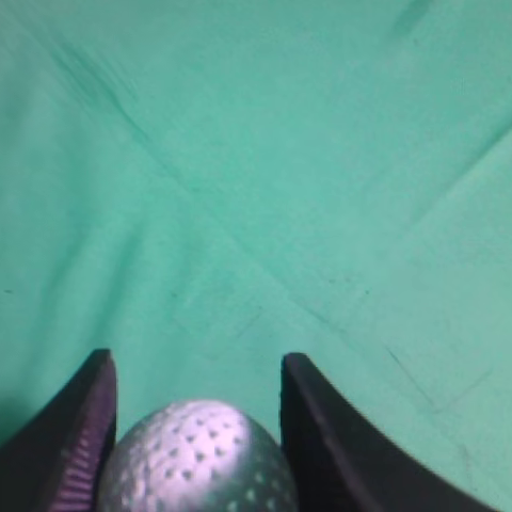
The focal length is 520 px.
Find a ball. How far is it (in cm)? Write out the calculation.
Pixel: (197, 460)
Edge pixels: (111, 456), (283, 456)
Size in the image = 283 - 111 = 172 px
Physical size ≈ 3.2 cm
Depth = focal length · physical size / size in the image = 520 · 3.2 / 172 = 9.7 cm
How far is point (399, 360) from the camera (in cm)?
23.7
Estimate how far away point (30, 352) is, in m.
0.23
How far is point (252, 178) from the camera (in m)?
0.28
